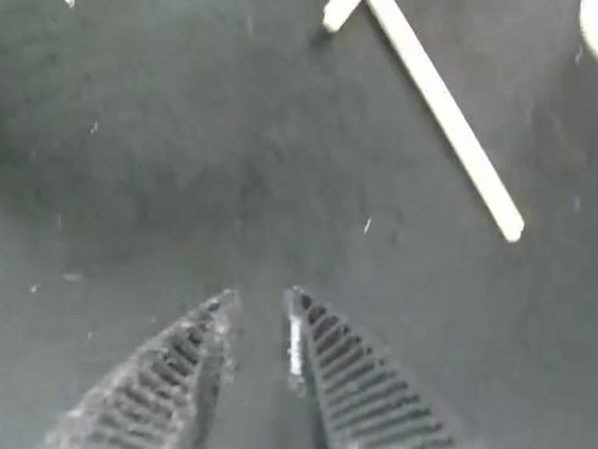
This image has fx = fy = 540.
Between the spot at pixel (587, 332) and the spot at pixel (57, 163), the one closer to the camera is the spot at pixel (57, 163).
The lone chopstick near (436, 101) appears at a camera distance of 19.6 cm.
The spot at pixel (516, 347) appears at a camera distance of 20.6 cm.
Along the camera's viewing axis, the spot at pixel (43, 166) is 16.9 cm out.
Measured from the camera, the spot at pixel (244, 366) is 18.3 cm away.
